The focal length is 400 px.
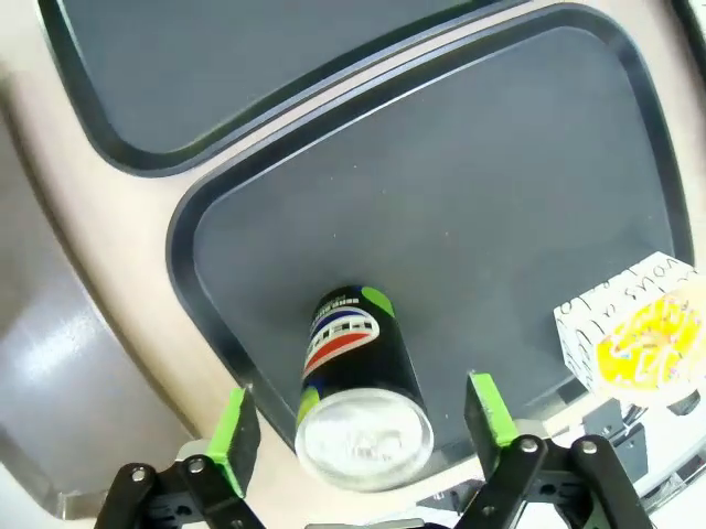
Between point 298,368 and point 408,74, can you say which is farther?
point 298,368

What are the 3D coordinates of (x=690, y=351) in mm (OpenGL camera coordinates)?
(198, -48, -171)

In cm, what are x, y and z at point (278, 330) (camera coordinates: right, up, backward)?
(-4.7, -3.8, -24.9)

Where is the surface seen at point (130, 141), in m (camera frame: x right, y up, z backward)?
(-0.135, 0.078, -0.209)

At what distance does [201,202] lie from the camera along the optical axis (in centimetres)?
22.1

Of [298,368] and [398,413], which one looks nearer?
[398,413]

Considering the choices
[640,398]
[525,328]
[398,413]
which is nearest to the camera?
[398,413]

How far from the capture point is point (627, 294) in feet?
0.738

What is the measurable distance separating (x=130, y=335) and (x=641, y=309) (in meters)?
0.345

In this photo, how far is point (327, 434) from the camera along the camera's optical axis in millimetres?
138

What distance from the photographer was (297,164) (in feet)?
0.718

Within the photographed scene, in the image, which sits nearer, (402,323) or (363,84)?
(363,84)

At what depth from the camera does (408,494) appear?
0.296 meters

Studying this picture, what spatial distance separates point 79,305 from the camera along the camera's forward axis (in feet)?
0.786

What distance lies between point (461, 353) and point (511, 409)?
71mm

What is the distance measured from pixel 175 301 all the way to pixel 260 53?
162mm

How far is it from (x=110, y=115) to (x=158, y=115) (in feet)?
0.115

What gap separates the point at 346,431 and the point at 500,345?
15.9cm

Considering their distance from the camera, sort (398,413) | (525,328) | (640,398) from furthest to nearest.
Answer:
(525,328) > (640,398) > (398,413)

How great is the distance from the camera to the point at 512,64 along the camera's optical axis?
0.203 meters

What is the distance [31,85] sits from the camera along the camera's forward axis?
0.191 metres

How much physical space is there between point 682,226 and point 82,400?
49.9 centimetres

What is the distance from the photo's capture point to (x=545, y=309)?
0.252m
